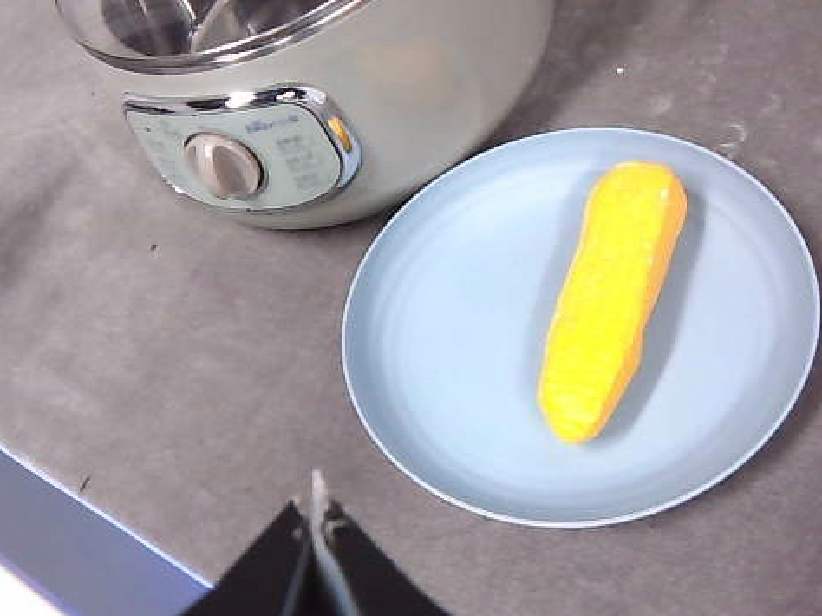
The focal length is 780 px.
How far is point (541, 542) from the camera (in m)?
0.326
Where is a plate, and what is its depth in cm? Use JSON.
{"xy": [439, 368], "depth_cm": 37.4}
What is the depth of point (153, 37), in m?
0.428
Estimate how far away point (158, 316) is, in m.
0.465
